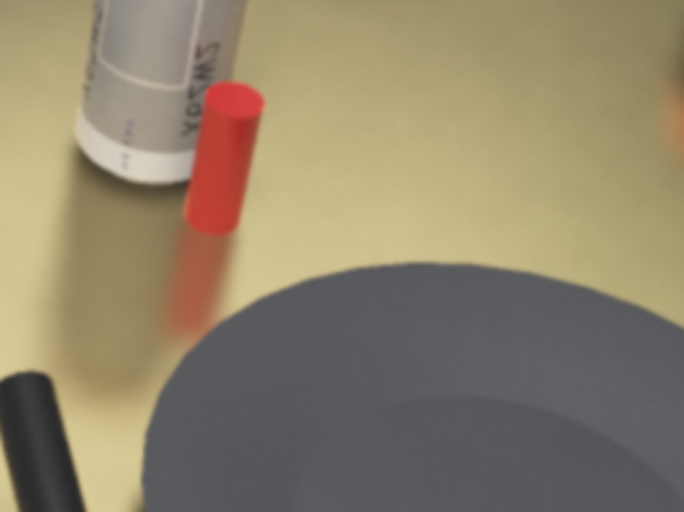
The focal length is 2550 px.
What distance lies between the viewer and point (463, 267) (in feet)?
3.283

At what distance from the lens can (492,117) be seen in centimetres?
112.1

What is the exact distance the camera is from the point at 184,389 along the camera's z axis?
0.919 metres

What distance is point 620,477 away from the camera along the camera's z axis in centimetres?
95.2

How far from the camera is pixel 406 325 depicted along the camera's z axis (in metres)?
0.981

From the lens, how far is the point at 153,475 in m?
0.881

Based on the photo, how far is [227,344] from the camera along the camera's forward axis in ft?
3.095

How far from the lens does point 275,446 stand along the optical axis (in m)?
0.924
